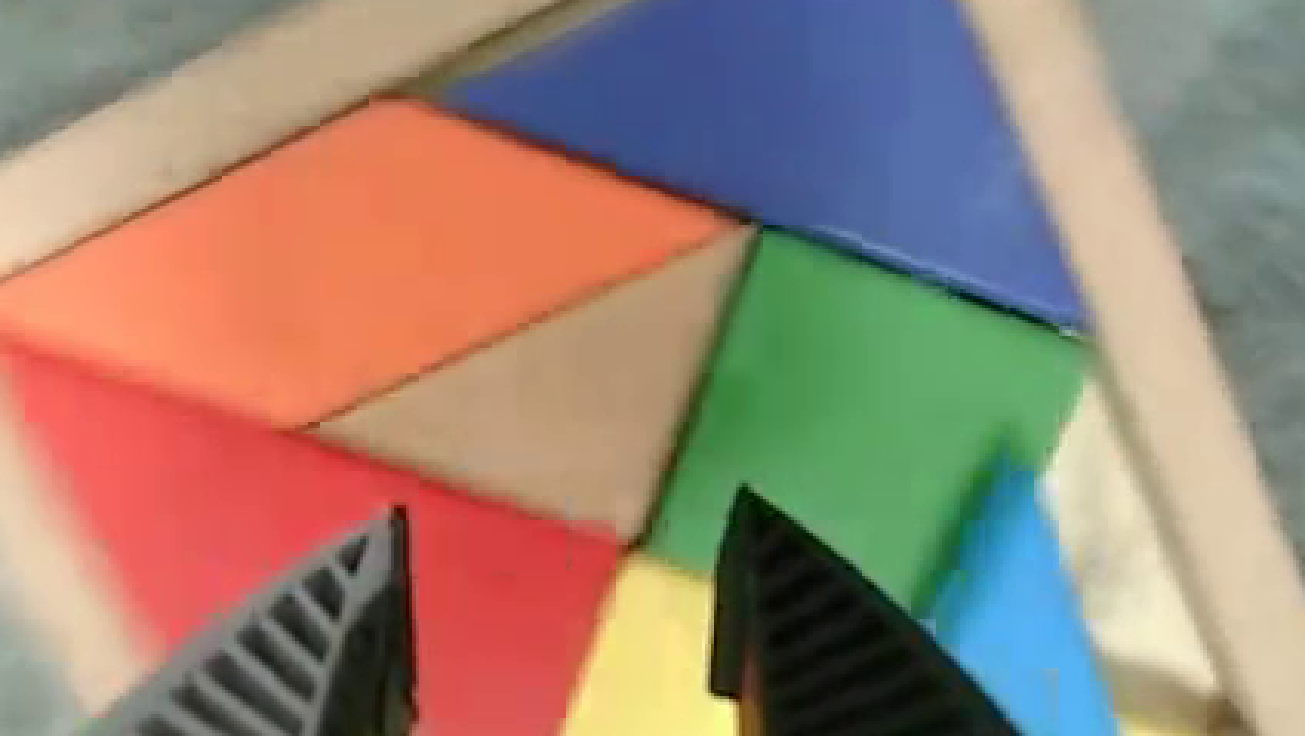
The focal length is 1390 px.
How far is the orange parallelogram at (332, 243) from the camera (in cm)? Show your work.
Real size ~ 2.6 cm
Edges: (288, 145), (396, 383)
Size in the image = sqrt((396 - 288)**2 + (383 - 145)**2) = 261 px
Depth = focal length * real size / size in the image = 1390 * 2.6 / 261 = 13.8 cm
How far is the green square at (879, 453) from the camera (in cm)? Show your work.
Real size ~ 3.1 cm
Edges: (700, 387), (977, 490)
Size in the image = sqrt((977 - 700)**2 + (490 - 387)**2) = 296 px
Depth = focal length * real size / size in the image = 1390 * 3.1 / 296 = 14.6 cm
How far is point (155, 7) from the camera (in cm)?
13.9
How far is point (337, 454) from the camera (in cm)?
14.0
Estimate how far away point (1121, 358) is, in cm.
14.1
